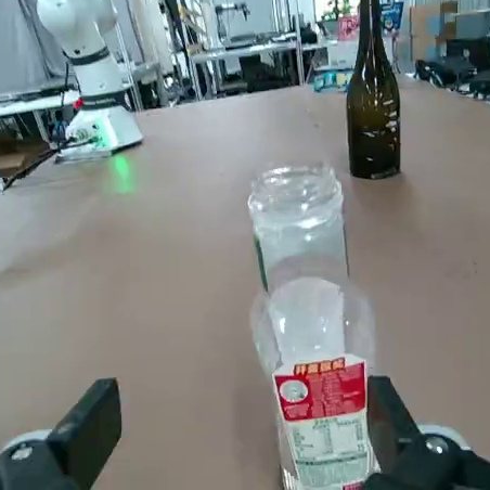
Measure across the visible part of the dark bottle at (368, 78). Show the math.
Physical size ≈ 6.7 cm
Edge pixels: (351, 78), (395, 78)
Apparent size = 395 - 351 = 44 px
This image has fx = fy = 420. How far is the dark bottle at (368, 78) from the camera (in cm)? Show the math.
Depth = focal length × physical size / apparent size = 420 × 6.7 / 44 = 64.0 cm
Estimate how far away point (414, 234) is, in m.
0.52
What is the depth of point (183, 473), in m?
0.28
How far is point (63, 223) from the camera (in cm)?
71.9
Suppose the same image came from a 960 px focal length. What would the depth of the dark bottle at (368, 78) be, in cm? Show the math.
Depth = focal length × physical size / apparent size = 960 × 6.7 / 44 = 146.2 cm
